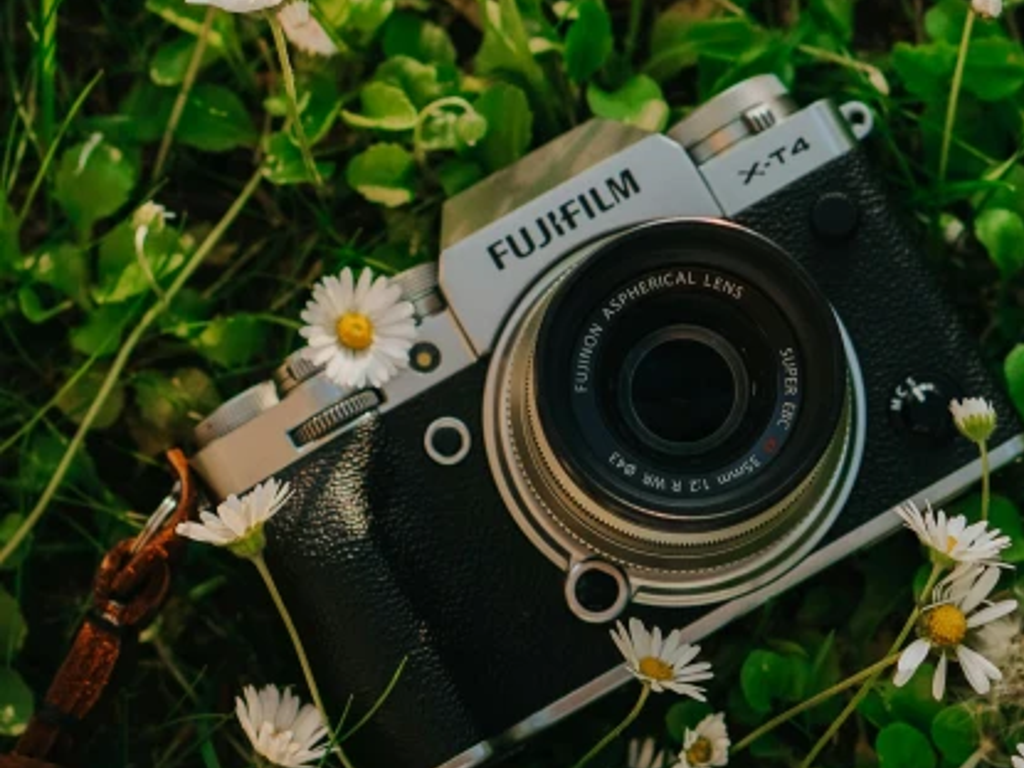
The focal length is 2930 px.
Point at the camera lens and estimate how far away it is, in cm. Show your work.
Pixel: (684, 388)
Opposite edges: (645, 443), (719, 334)
Size in the image = sqrt((719 - 645)**2 + (443 - 334)**2) = 132 px
Physical size ~ 2.3 cm
Distance from the camera = focal length * physical size / size in the image = 2930 * 2.3 / 132 = 51.1 cm
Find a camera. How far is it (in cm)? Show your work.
Pixel: (610, 425)
Opposite edges: (307, 640), (899, 218)
Size in the image = sqrt((899 - 307)**2 + (640 - 218)**2) = 727 px
Physical size ~ 12.4 cm
Distance from the camera = focal length * physical size / size in the image = 2930 * 12.4 / 727 = 50.0 cm
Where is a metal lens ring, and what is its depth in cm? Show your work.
Pixel: (689, 374)
Opposite edges: (536, 361), (842, 384)
Size in the image = sqrt((842 - 536)**2 + (384 - 361)**2) = 307 px
Physical size ~ 5.2 cm
Distance from the camera = focal length * physical size / size in the image = 2930 * 5.2 / 307 = 49.6 cm
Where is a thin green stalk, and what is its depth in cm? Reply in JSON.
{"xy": [344, 759], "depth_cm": 50.2}
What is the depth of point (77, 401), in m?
0.54
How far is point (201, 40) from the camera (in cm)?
53.6
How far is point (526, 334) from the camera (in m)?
0.50
